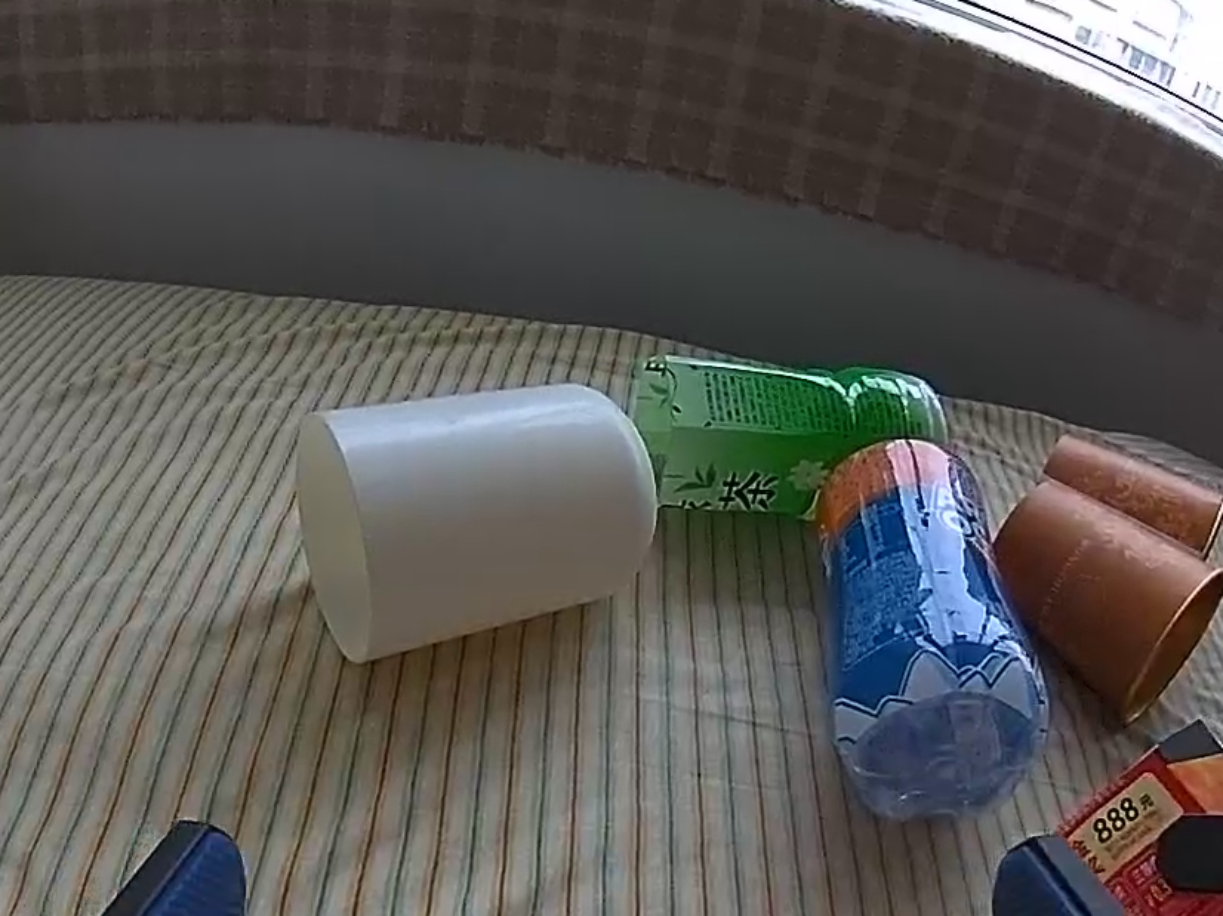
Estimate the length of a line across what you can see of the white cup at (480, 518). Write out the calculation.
Actual size ≈ 6.7 cm
Edge pixels: (453, 395), (503, 623)
Size in pixels = √((503 − 453)² + (623 − 395)²) = 233 px
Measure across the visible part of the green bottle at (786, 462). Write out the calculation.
Actual size ≈ 5.5 cm
Edge pixels: (784, 515), (792, 368)
Size in pixels = √((792 − 784)² + (515 − 368)²) = 147 px
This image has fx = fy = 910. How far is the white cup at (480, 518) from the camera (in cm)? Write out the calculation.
Distance from the camera = focal length × actual size / size in pixels = 910 × 6.7 / 233 = 26.2 cm
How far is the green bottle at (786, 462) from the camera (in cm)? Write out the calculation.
Distance from the camera = focal length × actual size / size in pixels = 910 × 5.5 / 147 = 34.0 cm
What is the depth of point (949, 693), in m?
0.23
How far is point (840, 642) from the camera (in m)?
0.27
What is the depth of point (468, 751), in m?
0.25
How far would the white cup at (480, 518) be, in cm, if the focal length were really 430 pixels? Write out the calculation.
Distance from the camera = focal length × actual size / size in pixels = 430 × 6.7 / 233 = 12.4 cm
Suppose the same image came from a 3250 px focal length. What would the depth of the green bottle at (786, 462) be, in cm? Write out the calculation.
Distance from the camera = focal length × actual size / size in pixels = 3250 × 5.5 / 147 = 121.6 cm
